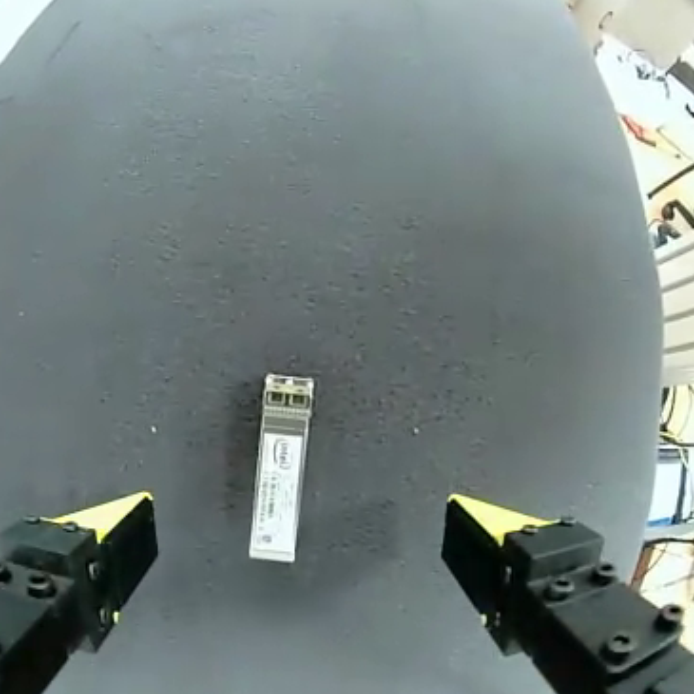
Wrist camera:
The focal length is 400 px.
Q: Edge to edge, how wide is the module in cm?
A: 1.3
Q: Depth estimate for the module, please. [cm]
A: 11.0
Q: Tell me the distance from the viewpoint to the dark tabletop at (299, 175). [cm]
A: 13.0
